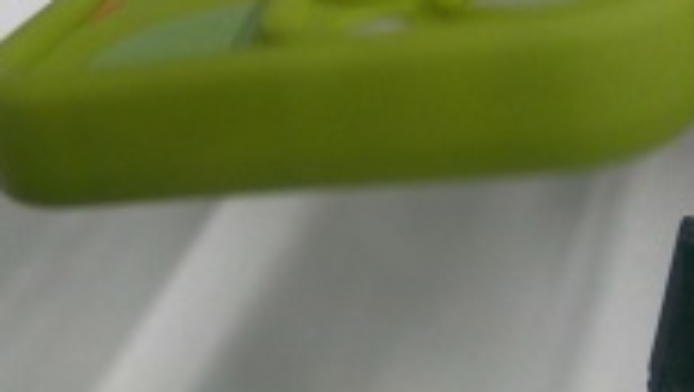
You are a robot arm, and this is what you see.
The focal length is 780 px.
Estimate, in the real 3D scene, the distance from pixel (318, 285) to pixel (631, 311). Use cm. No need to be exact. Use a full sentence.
Pixel (318, 285) and pixel (631, 311) are 8 centimetres apart.
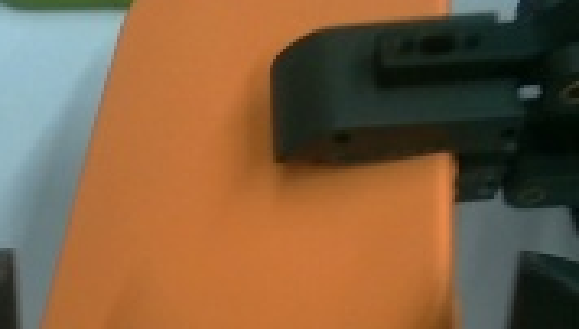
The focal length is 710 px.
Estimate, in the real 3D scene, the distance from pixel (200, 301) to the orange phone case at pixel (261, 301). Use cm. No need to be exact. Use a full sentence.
Pixel (200, 301) and the orange phone case at pixel (261, 301) are 1 centimetre apart.
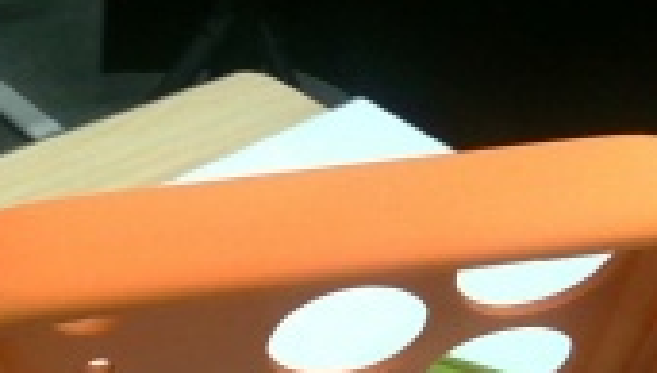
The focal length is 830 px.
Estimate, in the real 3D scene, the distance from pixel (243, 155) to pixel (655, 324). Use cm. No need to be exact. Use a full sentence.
Pixel (243, 155) and pixel (655, 324) are 46 centimetres apart.
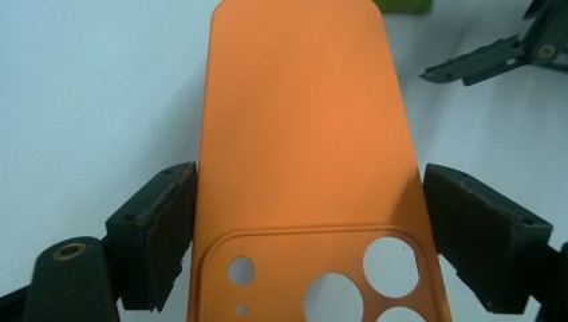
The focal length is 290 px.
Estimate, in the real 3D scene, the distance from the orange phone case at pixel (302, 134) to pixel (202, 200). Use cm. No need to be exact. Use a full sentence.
The orange phone case at pixel (302, 134) and pixel (202, 200) are 3 centimetres apart.
